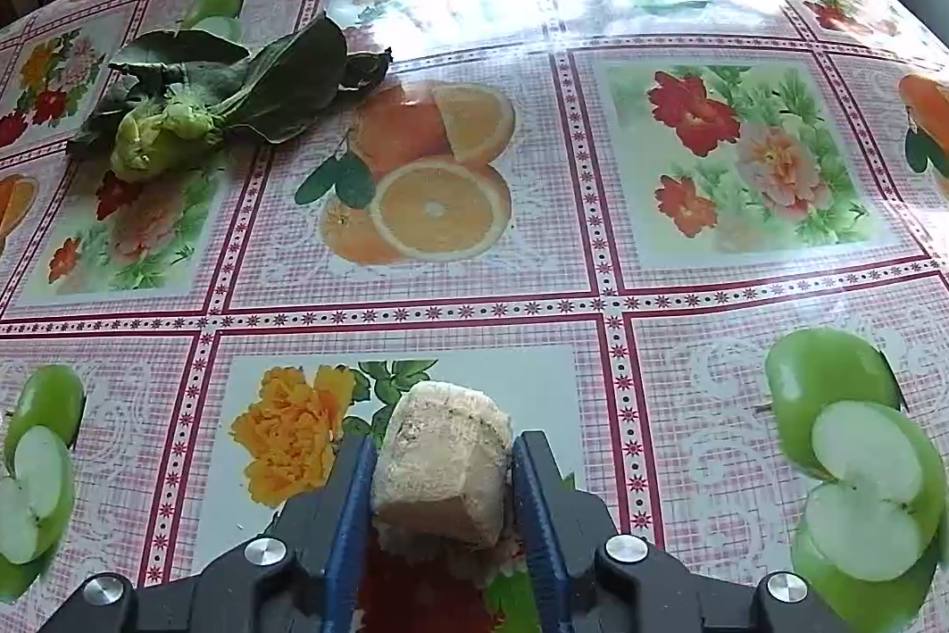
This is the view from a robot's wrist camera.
### Looking at the picture, what's the actual width of the beige chunk at <443, 458>? Tell me briefly.
Maybe 0.027 m.

### Distance of the beige chunk at <443, 458> from the lens? Tell me briefly.
Roughly 0.106 m.

